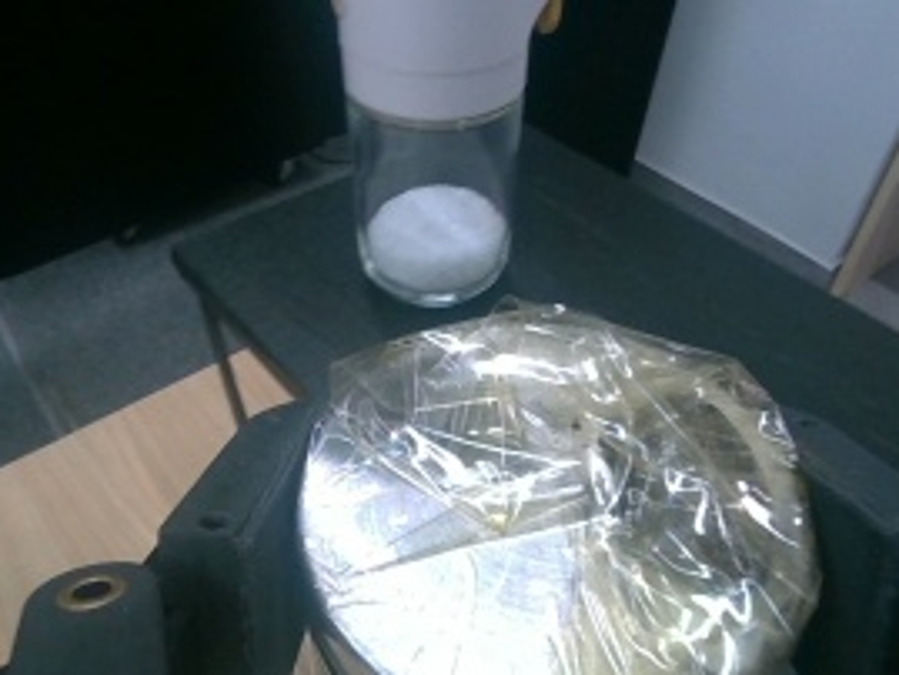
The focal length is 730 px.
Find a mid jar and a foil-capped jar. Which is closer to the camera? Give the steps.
Mid jar: at (432, 178), depth ≈ 23.5 cm
Foil-capped jar: at (556, 509), depth ≈ 7.9 cm
Compare the depths: 7.9 < 23.5
Answer: foil-capped jar
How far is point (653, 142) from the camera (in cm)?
188.6
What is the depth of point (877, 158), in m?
1.448
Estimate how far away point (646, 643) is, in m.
0.070
